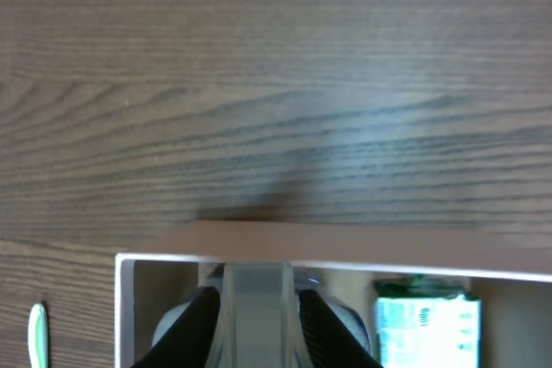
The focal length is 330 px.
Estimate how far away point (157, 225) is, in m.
0.239
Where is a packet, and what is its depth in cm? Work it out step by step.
Position in the image: (425, 327)
Opposite edges: (376, 321), (479, 321)
Span in the image = 479 − 376 = 103 px
Real span ≈ 5.6 cm
Distance = focal length × real span / span in the image = 330 × 5.6 / 103 = 17.9 cm
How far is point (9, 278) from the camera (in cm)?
25.6
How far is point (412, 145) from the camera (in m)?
0.216
